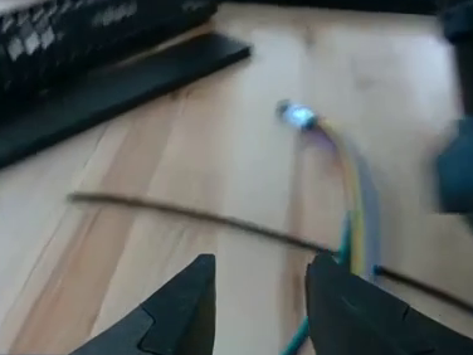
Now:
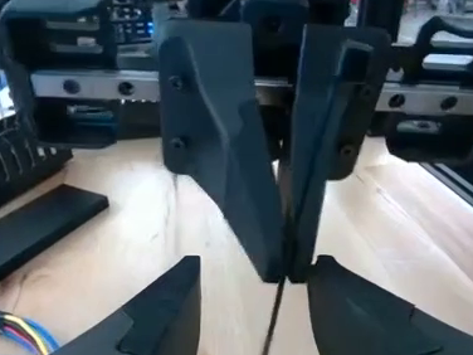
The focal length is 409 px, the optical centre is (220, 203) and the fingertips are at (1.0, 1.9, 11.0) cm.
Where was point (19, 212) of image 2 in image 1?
[175, 48]
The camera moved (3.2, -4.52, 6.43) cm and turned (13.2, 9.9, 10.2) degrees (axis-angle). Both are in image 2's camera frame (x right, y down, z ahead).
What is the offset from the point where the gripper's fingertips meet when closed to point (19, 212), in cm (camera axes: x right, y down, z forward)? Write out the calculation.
In image 1: (175, 48)
Lens distortion: small
Corrected for the turn = (175, 48) rotated by (-13.2, -9.9, -10.2) degrees = (88, 161)
Disparity in x = 88 − 19 = 69 px
Pixels from centre = 88 − 220 = -132 px
Depth = (focal length × move right − pixels from centre × move ahead) ÷ disparity = (409 × 3.2 − (-132) × 6.43) ÷ 69 = (1308.8 − (-848.76)) ÷ 69 = 2157.56 ÷ 69 = 31.3 cm
Right of the camera = (x − centre x) × depth ÷ focal length = (19 − 220) × 31.3 ÷ 409 = -15.4 cm
Down from the camera = (y − centre y) × depth ÷ focal length = (212 − 203) × 31.3 ÷ 409 = 0.7 cm
Offset = (right, down, depth) − fingertips = (-15.4, 0.7, 31.3) − (1.0, 1.9, 11.0) = (-16.4, -1.2, 20.3) cm
Is that point where the fingertips would close? no
